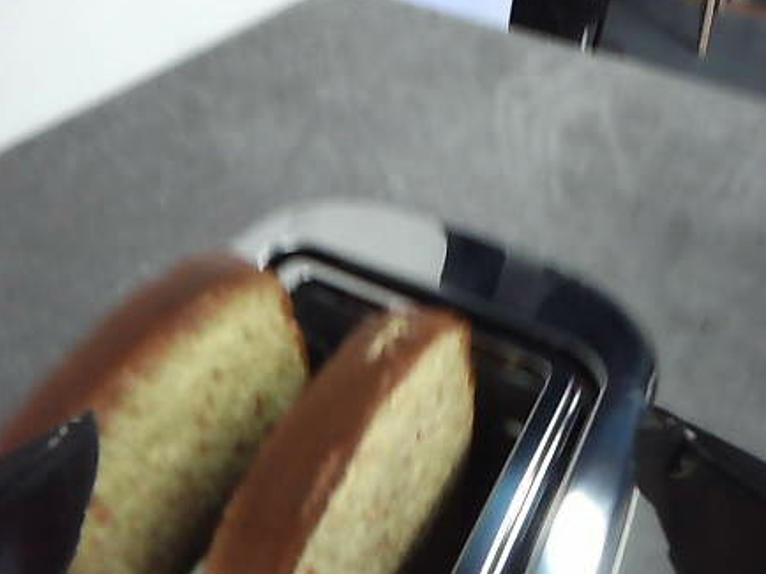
[request] sideways offset the narrower domed slice at 360,502 vs gripper
Measure in millimeters.
[reply] Left 2mm
[request] Should you shift left or right to be lined up with the bread at 173,449?
[reply] Left
[request] how far to strafe and how far to raise or lower to aim at the slices at 360,461
Measure in millimeters.
[reply] Left 2mm, then down 28mm
[request] From the fingertips, how far forward (along the gripper axis) is the slices at 360,461? Measure in millimeters.
[reply] Approximately 35mm
[request] In the wrist-mounted camera's picture, how far above or below the tool's aim does the bread at 173,449 appear? Measure in millimeters.
[reply] Down 43mm
[request] by how far is the narrower domed slice at 360,502 above or below the gripper axis in the wrist cam image
Measure in millimeters.
[reply] Down 40mm
